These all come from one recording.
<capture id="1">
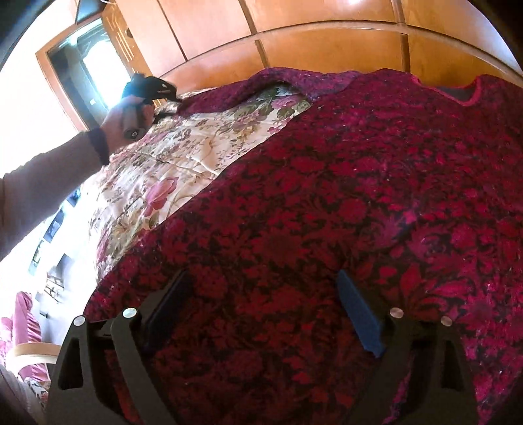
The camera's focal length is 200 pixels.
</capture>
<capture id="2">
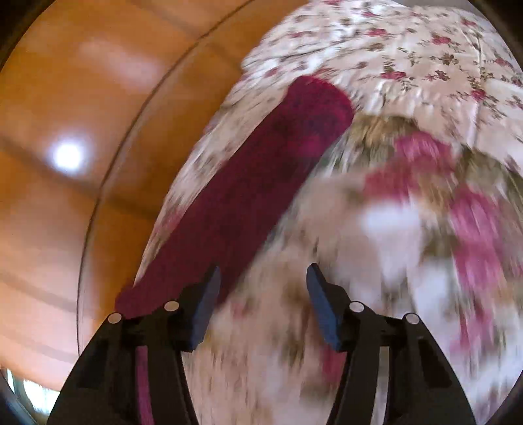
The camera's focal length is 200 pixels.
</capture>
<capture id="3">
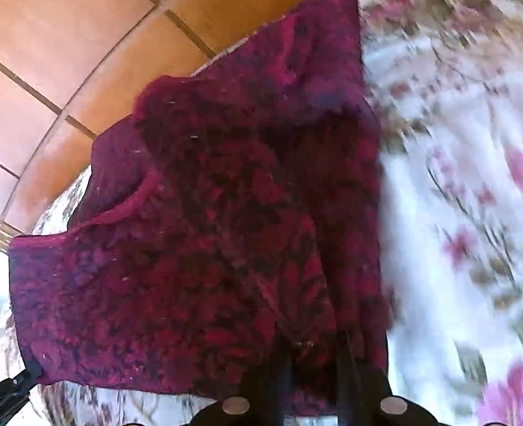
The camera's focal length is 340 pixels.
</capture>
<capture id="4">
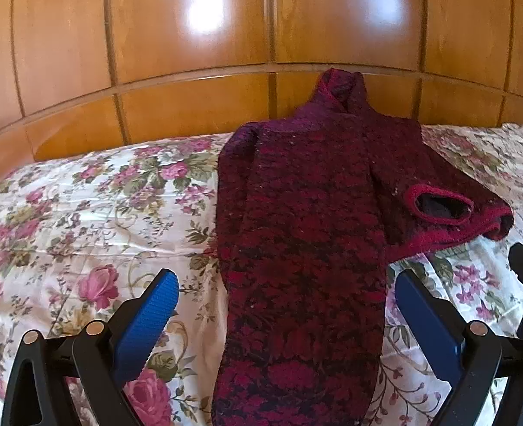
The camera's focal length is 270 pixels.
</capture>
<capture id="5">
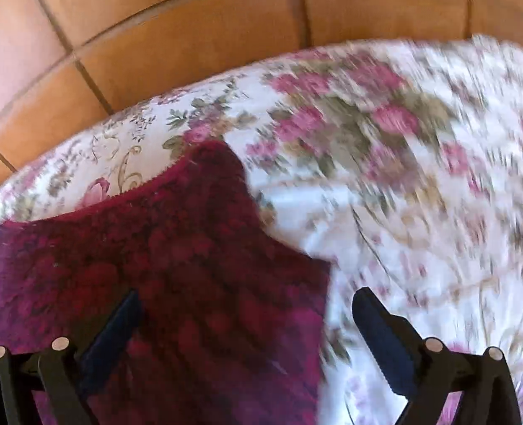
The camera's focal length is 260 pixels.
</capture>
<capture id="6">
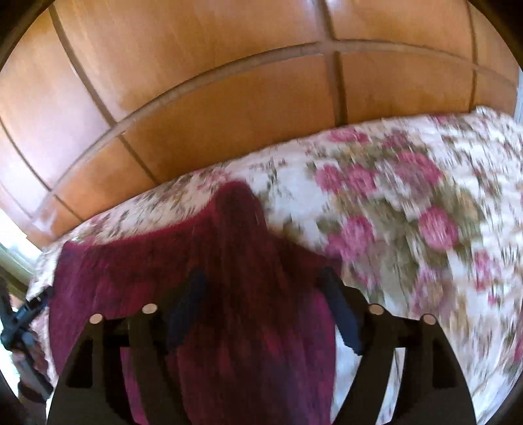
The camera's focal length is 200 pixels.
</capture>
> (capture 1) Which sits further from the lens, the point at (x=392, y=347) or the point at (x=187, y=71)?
the point at (x=187, y=71)
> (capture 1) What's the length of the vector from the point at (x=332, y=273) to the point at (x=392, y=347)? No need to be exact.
61 millimeters
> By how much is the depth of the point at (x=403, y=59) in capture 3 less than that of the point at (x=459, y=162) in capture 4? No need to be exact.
169 millimeters
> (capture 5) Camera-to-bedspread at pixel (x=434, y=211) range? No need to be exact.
174 millimeters
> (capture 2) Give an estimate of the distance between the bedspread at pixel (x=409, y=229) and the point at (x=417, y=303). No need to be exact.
40 millimeters
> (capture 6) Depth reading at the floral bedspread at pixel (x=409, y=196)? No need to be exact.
178 millimeters
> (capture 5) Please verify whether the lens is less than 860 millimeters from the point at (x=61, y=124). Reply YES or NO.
YES
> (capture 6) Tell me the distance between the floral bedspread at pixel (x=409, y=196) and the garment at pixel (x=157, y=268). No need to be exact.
290 millimeters
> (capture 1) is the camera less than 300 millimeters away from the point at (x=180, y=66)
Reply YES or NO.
NO
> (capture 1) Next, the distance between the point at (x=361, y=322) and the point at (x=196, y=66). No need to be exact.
859 millimeters
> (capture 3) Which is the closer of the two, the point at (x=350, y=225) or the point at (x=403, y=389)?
the point at (x=403, y=389)
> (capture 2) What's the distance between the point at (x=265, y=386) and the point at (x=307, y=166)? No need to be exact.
170 millimeters
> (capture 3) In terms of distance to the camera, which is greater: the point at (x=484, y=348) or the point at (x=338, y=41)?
the point at (x=338, y=41)
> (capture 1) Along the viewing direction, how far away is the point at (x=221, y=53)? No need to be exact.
483 millimeters
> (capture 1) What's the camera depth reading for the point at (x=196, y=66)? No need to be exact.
578 millimeters
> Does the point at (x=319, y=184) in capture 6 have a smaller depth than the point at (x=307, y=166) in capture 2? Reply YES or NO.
NO
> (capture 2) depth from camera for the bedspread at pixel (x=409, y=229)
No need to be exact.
88 millimeters
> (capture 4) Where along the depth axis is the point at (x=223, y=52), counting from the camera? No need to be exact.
514 millimeters
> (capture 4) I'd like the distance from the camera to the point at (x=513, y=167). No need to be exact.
392 millimeters
